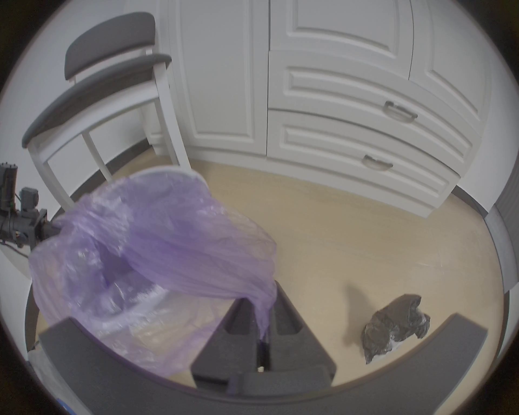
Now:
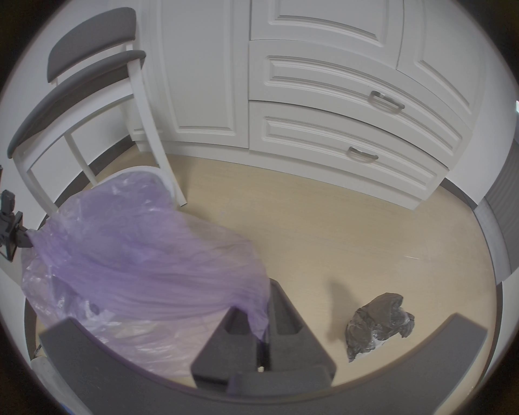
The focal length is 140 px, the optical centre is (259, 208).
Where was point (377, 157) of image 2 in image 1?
[391, 165]
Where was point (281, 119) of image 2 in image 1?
[299, 127]
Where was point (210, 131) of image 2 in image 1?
[229, 137]
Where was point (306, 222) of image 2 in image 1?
[323, 227]
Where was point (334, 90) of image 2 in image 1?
[350, 100]
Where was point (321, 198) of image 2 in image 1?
[336, 205]
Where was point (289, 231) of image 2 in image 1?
[306, 236]
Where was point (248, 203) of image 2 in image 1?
[265, 207]
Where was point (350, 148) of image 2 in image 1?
[366, 156]
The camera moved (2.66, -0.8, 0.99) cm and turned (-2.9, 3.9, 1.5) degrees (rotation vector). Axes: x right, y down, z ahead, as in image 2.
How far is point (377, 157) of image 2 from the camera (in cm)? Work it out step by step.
In image 1: (391, 165)
Lens distortion: too large to triangulate
Depth by eye ~ 35.9 cm
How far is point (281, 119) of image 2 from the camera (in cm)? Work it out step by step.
In image 1: (299, 127)
Lens distortion: too large to triangulate
Depth by eye ~ 39.4 cm
